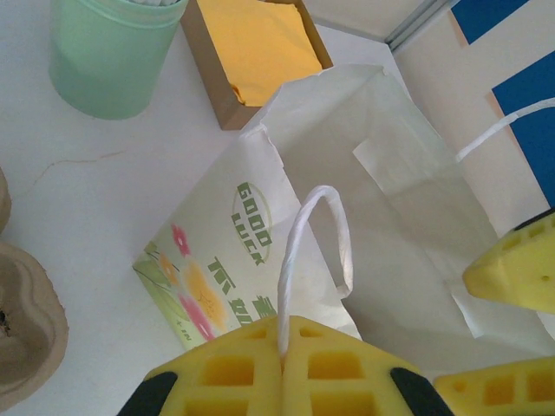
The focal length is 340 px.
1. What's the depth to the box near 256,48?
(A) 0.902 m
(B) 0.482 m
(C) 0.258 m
(B)
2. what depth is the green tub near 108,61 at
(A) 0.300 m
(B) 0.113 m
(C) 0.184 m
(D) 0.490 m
(A)
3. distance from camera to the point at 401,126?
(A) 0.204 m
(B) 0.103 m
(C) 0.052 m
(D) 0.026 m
(A)
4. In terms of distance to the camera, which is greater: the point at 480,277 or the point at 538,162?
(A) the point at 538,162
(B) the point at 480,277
(A)
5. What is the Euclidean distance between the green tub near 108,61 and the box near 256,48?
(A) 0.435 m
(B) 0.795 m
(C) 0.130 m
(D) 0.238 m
(D)
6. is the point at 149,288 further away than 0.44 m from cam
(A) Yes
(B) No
(B)
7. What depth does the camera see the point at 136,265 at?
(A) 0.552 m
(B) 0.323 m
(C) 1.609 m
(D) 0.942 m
(B)
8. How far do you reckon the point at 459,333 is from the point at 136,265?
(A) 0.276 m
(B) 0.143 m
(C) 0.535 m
(A)
